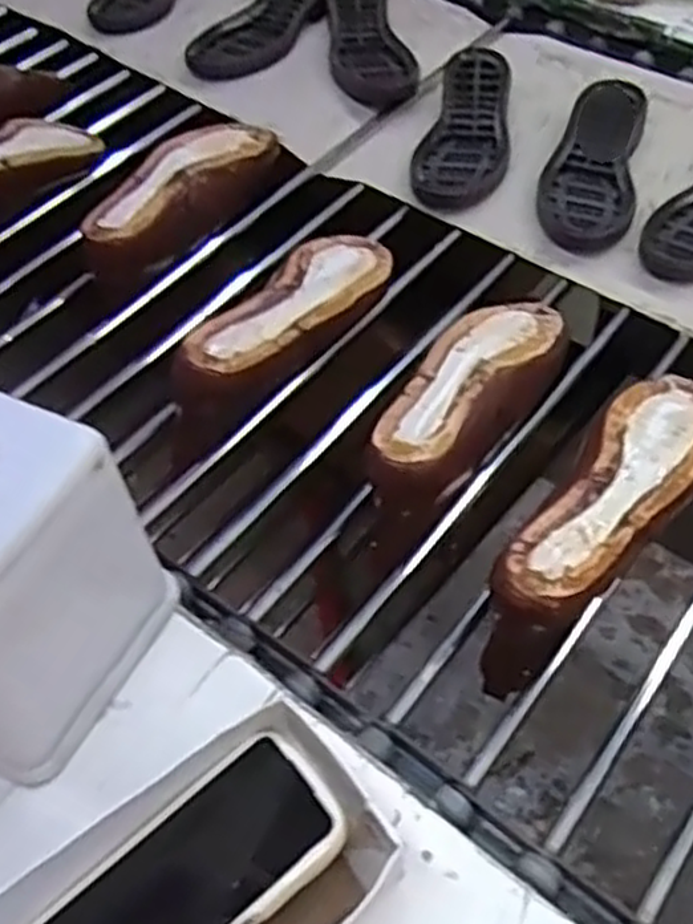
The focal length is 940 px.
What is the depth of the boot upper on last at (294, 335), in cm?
75.2
